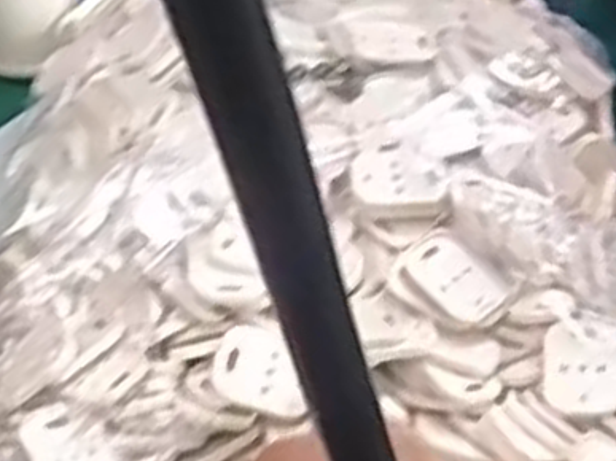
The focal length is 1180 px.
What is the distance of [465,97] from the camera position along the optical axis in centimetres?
51.4

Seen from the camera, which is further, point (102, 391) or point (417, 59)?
point (417, 59)

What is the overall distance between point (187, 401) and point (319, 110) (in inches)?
5.61

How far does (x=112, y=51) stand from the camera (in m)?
0.551

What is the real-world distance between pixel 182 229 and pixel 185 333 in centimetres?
4.5

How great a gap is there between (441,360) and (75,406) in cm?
13.5

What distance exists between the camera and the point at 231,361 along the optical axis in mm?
435

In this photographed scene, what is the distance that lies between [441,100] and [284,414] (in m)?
0.159

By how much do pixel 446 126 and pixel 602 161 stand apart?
71 millimetres

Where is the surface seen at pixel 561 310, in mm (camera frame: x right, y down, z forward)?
(98, 31, 452)

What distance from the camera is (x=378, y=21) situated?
54.4 centimetres

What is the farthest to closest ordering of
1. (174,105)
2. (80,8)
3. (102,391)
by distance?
1. (80,8)
2. (174,105)
3. (102,391)

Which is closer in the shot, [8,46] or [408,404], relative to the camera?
[408,404]

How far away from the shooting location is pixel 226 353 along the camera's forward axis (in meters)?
0.436

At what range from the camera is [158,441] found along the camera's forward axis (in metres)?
0.427

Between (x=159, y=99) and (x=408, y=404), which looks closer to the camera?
(x=408, y=404)

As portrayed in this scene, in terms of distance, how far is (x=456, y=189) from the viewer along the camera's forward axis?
1.574 feet

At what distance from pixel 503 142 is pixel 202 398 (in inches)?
6.66

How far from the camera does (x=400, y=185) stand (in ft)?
1.573

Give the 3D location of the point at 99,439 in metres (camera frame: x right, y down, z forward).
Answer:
(-0.074, 0.074, 0.427)

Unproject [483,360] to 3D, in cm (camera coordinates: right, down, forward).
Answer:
(6.7, 5.0, 45.2)

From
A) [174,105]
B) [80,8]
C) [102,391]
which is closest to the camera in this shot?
[102,391]

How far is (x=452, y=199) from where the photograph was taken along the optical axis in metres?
0.479
